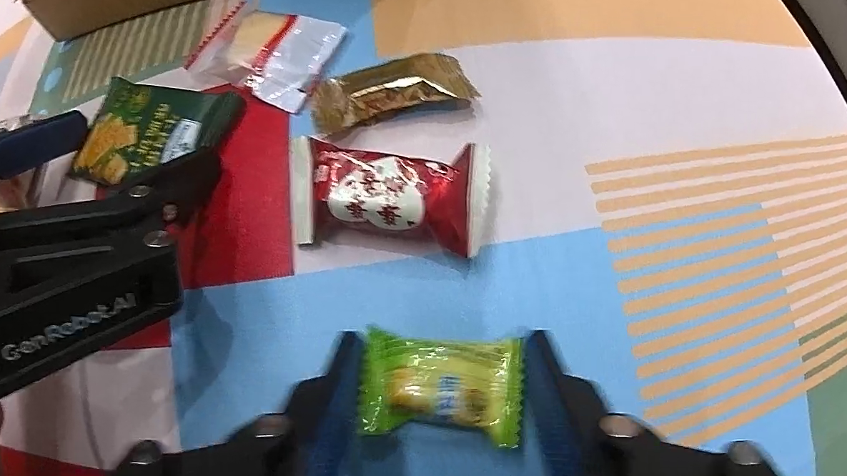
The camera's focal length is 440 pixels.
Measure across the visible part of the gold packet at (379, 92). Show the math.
True size ≈ 5.6 cm
Opposite edges: (311, 108), (463, 73)
Size in the image = sqrt((463 - 311)^2 + (108 - 73)^2) = 156 px
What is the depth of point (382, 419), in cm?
11.3
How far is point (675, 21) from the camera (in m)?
0.17
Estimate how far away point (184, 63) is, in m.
0.17
